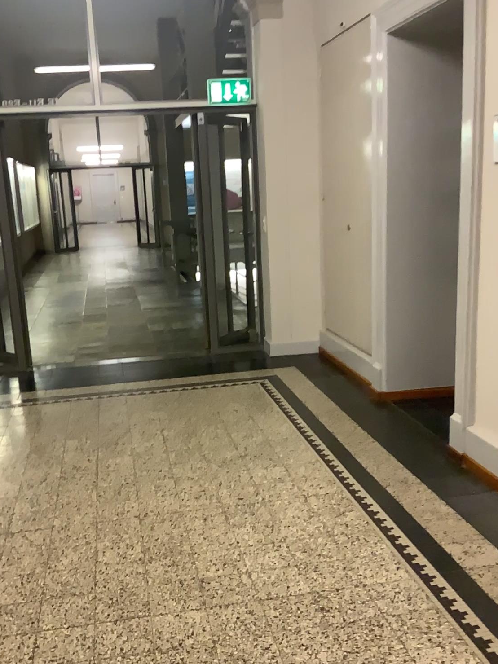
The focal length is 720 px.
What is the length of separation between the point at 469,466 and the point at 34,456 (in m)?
2.39

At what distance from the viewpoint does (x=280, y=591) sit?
2667mm

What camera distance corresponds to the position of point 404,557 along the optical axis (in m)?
2.87

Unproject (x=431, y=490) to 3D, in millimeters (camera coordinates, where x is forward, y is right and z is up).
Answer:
(3461, 875, -759)

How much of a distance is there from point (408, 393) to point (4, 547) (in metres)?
2.89

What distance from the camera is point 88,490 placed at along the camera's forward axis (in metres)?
3.61

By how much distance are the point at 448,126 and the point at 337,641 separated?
3465 mm

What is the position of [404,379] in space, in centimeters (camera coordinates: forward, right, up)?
(492, 106, -32)

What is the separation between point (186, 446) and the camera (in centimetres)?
419

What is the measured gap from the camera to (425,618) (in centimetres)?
248

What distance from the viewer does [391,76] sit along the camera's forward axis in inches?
176

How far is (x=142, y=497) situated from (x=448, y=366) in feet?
8.15

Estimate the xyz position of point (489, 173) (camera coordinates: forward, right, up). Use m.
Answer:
(3.32, 1.09, 0.72)

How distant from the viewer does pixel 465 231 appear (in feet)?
11.5

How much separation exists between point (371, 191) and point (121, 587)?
3.04 metres

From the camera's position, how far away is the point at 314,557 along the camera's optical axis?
290 centimetres

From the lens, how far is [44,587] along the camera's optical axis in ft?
8.94
